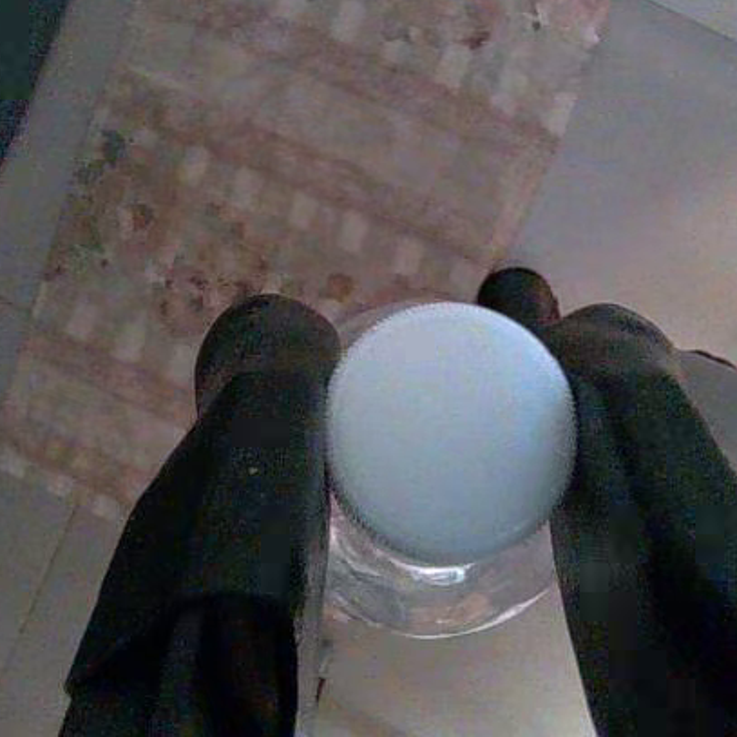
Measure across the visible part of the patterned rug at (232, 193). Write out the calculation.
Real size ≈ 37.4 cm
Edge pixels: (88, 140), (476, 285)
Size in pixels = sqrt((476 - 88)^2 + (285 - 140)^2) = 414 px
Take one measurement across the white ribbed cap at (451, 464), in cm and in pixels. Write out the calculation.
Real size ≈ 2.8 cm
Edge pixels: (451, 303), (451, 564)
Size in pixels = 564 - 303 = 261 px
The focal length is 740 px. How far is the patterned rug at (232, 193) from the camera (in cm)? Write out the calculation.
Distance = focal length * real size / size in pixels = 740 * 37.4 / 414 = 66.9 cm
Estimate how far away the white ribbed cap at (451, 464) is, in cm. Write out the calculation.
Distance = focal length * real size / size in pixels = 740 * 2.8 / 261 = 7.9 cm
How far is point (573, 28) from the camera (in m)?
0.616
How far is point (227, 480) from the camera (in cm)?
6.4
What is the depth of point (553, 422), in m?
0.078
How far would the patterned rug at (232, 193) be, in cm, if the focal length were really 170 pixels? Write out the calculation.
Distance = focal length * real size / size in pixels = 170 * 37.4 / 414 = 15.4 cm
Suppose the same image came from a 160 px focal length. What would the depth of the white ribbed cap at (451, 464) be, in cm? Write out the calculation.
Distance = focal length * real size / size in pixels = 160 * 2.8 / 261 = 1.7 cm
